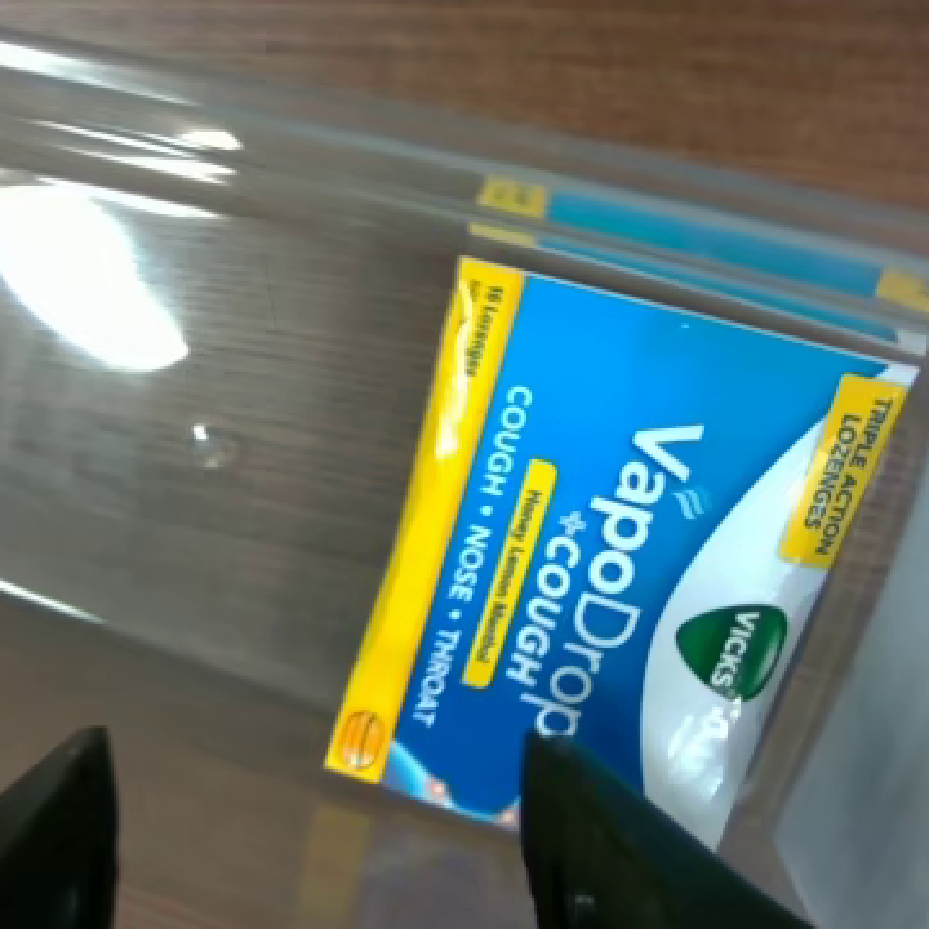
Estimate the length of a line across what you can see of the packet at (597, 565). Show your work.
True span ≈ 7.6 cm
Endpoints: (403, 513), (804, 621)
Apparent span = √((804 - 403)² + (621 - 513)²) = 415 px
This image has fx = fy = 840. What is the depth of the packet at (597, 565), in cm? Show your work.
Distance = focal length × true span / apparent span = 840 × 7.6 / 415 = 15.4 cm
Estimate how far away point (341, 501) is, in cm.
20.4
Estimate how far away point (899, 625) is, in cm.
17.8
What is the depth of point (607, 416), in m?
0.152
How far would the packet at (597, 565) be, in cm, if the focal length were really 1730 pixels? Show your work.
Distance = focal length × true span / apparent span = 1730 × 7.6 / 415 = 31.7 cm
